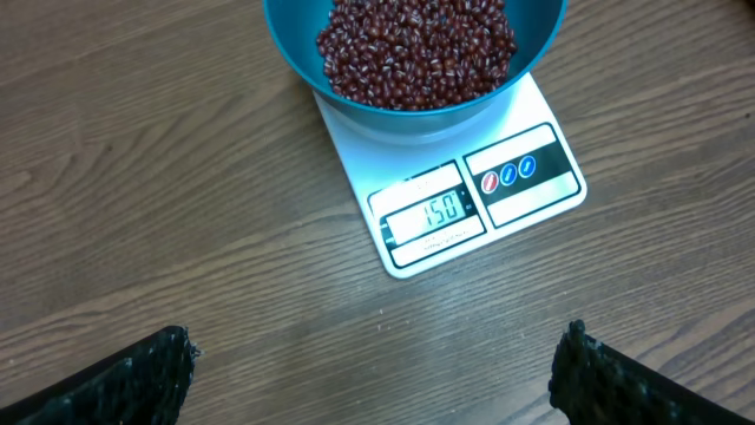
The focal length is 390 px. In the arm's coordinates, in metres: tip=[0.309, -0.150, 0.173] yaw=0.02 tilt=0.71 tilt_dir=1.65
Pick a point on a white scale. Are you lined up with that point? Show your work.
White scale: at (454, 189)
Going straight down, the gripper lands at: (390, 324)
Offset right in the image ≈ 0.045 m
Offset up in the image ≈ 0.091 m
Image right, in the arm's axes = (cos(yaw), sin(yaw)) = (cos(0.02), sin(0.02)) = (1.000, 0.020)
Image up, in the arm's axes = (-sin(yaw), cos(yaw)) = (-0.020, 1.000)
Move = offset right * image right + offset up * image up = 0.045 * (1.000, 0.020) + 0.091 * (-0.020, 1.000) = (0.043, 0.092) m
New position = tip + move = (0.309, -0.150) + (0.043, 0.092) = (0.352, -0.058) m
Distance to move = sqrt(0.043^2 + 0.092^2) = 0.102 m
Lined up (within 0.02 m)? 0.102 >= 0.02, so no
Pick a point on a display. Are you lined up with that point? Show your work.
Display: at (437, 211)
Going straight down, the gripper lands at: (390, 324)
Offset right in the image ≈ 0.033 m
Offset up in the image ≈ 0.075 m
Image right, in the arm's axes = (cos(yaw), sin(yaw)) = (cos(0.02), sin(0.02)) = (1.000, 0.020)
Image up, in the arm's axes = (-sin(yaw), cos(yaw)) = (-0.020, 1.000)
Move = offset right * image right + offset up * image up = 0.033 * (1.000, 0.020) + 0.075 * (-0.020, 1.000) = (0.032, 0.076) m
New position = tip + move = (0.309, -0.150) + (0.032, 0.076) = (0.341, -0.074) m
Distance to move = sqrt(0.032^2 + 0.076^2) = 0.082 m
Lined up (within 0.02 m)? 0.082 >= 0.02, so no
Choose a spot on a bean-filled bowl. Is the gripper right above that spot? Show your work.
Bean-filled bowl: at (407, 63)
Going straight down, the gripper lands at: (390, 324)
Offset right in the image ≈ 0.012 m
Offset up in the image ≈ 0.163 m
Image right, in the arm's axes = (cos(yaw), sin(yaw)) = (cos(0.02), sin(0.02)) = (1.000, 0.020)
Image up, in the arm's axes = (-sin(yaw), cos(yaw)) = (-0.020, 1.000)
Move = offset right * image right + offset up * image up = 0.012 * (1.000, 0.020) + 0.163 * (-0.020, 1.000) = (0.009, 0.163) m
New position = tip + move = (0.309, -0.150) + (0.009, 0.163) = (0.318, 0.013) m
Distance to move = sqrt(0.009^2 + 0.163^2) = 0.163 m
Lined up (within 0.02 m)? 0.163 >= 0.02, so no
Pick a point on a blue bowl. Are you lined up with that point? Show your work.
Blue bowl: at (297, 17)
Going straight down, the gripper lands at: (390, 324)
Offset right in the image ≈ -0.058 m
Offset up in the image ≈ 0.189 m
Image right, in the arm's axes = (cos(yaw), sin(yaw)) = (cos(0.02), sin(0.02)) = (1.000, 0.020)
Image up, in the arm's axes = (-sin(yaw), cos(yaw)) = (-0.020, 1.000)
Move = offset right * image right + offset up * image up = -0.058 * (1.000, 0.020) + 0.189 * (-0.020, 1.000) = (-0.062, 0.188) m
New position = tip + move = (0.309, -0.150) + (-0.062, 0.188) = (0.247, 0.038) m
Distance to move = sqrt((-0.062)^2 + 0.188^2) = 0.198 m
Lined up (within 0.02 m)? 0.198 >= 0.02, so no
